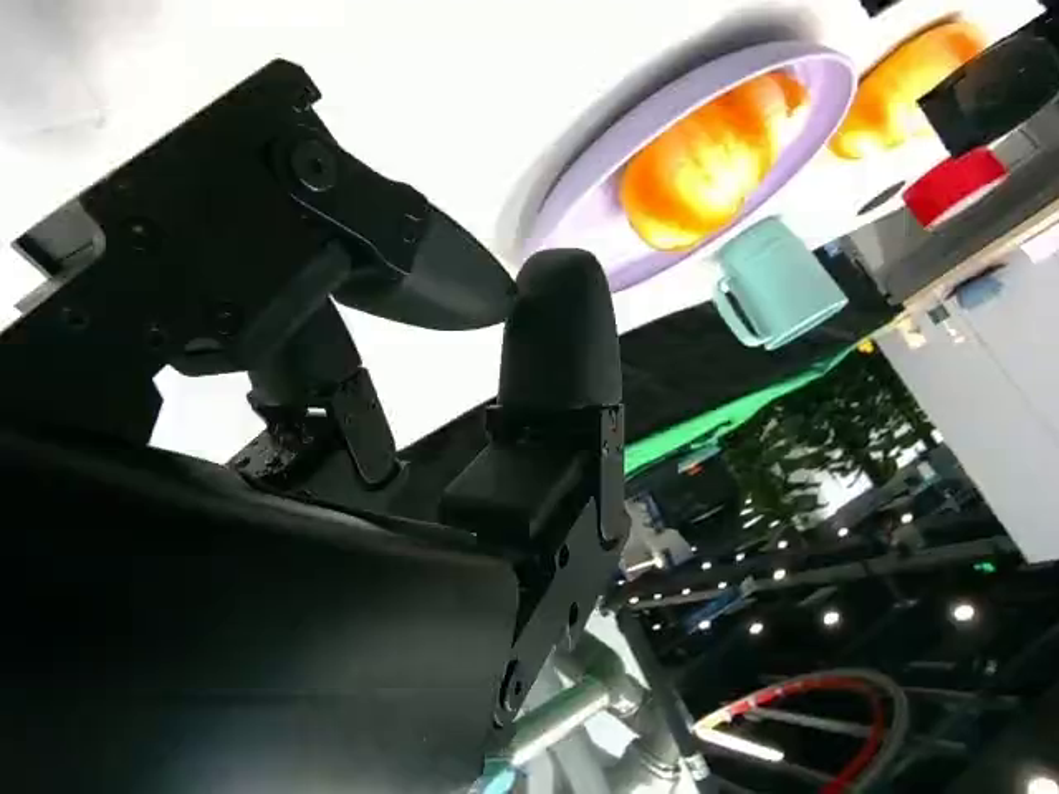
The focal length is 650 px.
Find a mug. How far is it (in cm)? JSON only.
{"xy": [781, 285], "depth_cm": 53.6}
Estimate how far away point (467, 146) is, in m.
0.259
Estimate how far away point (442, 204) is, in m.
0.283
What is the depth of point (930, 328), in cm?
230.7
